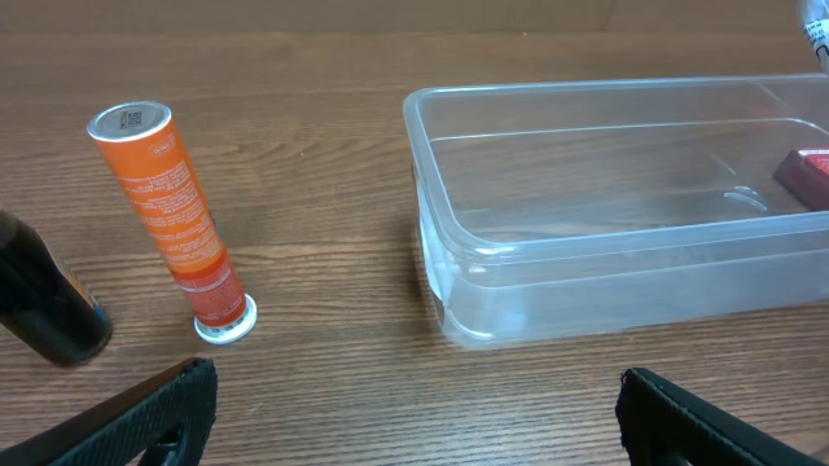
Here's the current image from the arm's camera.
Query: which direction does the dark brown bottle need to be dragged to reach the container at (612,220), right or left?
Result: right
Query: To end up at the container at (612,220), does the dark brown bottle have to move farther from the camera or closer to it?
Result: farther
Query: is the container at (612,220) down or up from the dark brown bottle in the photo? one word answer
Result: up
